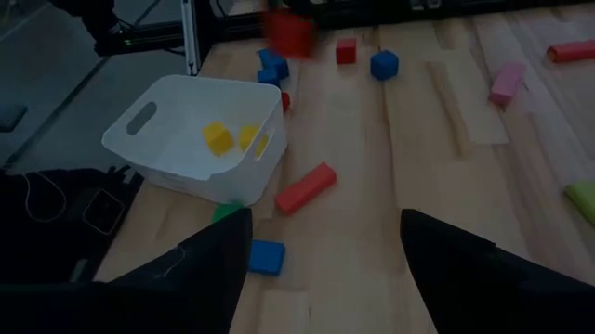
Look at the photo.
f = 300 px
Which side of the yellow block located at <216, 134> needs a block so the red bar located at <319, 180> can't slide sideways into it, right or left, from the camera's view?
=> right
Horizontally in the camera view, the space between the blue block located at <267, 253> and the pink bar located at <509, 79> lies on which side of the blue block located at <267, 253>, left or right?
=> right
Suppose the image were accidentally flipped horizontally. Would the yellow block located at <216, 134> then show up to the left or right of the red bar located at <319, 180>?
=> right
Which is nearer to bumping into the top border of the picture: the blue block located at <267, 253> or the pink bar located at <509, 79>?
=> the pink bar
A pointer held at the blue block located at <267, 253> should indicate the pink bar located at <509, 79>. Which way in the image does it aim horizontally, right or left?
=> right
